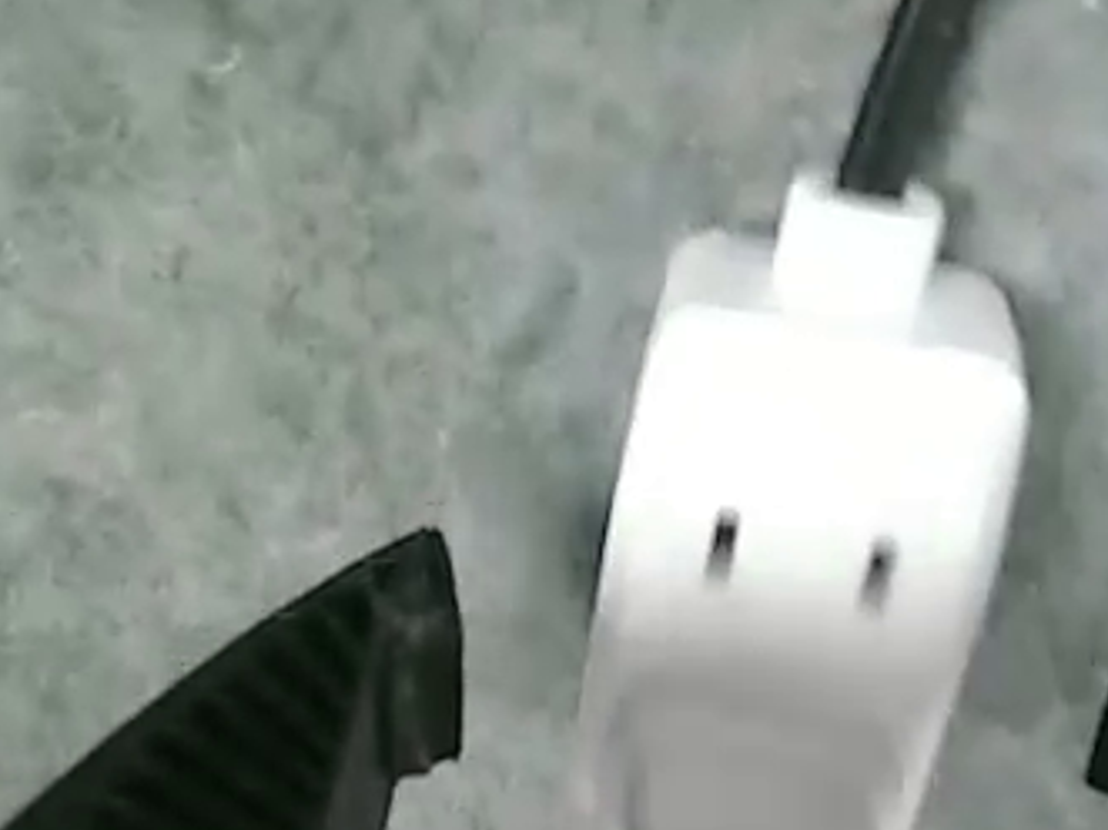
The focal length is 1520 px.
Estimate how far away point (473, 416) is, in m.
0.145
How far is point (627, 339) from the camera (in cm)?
14.0
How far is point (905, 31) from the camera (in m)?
0.120
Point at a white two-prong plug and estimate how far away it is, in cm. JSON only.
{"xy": [831, 403], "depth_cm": 12.1}
